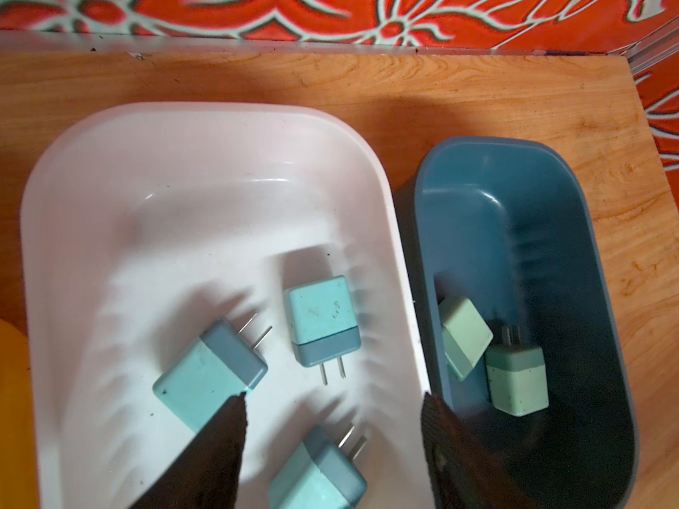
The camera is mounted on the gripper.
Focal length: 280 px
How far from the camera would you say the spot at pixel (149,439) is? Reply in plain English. About 16.0 centimetres from the camera.
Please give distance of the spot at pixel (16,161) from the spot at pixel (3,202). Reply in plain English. Roughly 2.3 centimetres in a straight line.
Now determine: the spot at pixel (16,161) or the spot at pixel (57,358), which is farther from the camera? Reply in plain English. The spot at pixel (16,161) is deeper.
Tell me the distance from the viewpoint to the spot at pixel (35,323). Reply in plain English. The spot at pixel (35,323) sits about 10.0 centimetres away.
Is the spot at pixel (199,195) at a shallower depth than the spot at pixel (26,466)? no
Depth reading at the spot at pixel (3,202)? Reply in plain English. Estimated at 14.8 centimetres.
